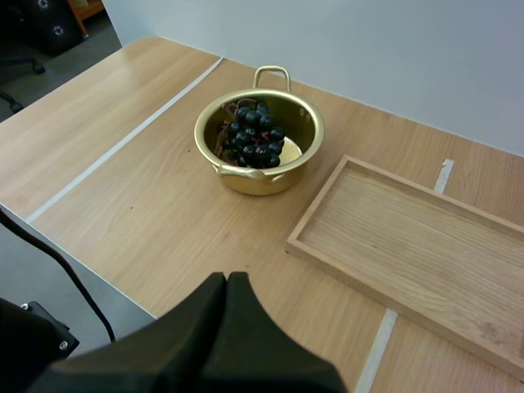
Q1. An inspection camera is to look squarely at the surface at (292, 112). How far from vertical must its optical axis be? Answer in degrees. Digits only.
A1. 78

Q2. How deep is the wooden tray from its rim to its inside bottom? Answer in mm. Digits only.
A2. 15

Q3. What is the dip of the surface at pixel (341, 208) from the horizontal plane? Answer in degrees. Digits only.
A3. 0

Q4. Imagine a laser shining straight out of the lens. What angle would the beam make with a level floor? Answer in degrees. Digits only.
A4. 53

